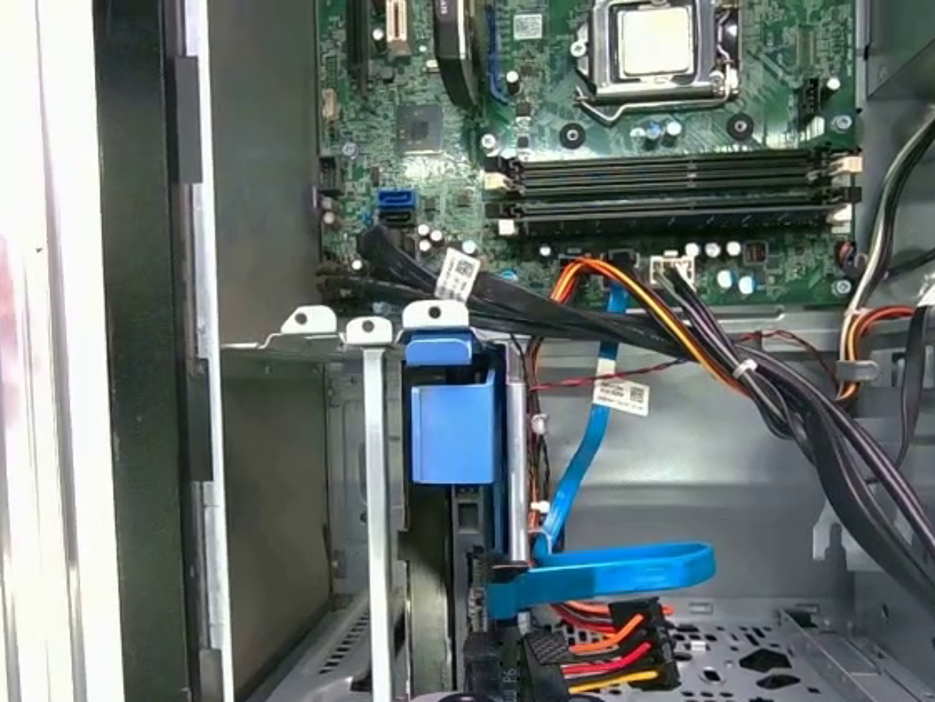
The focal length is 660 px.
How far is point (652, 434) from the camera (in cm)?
32.6
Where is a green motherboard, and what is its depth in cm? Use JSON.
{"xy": [394, 129], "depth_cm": 31.3}
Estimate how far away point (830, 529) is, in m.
0.261
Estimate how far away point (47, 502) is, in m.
0.362
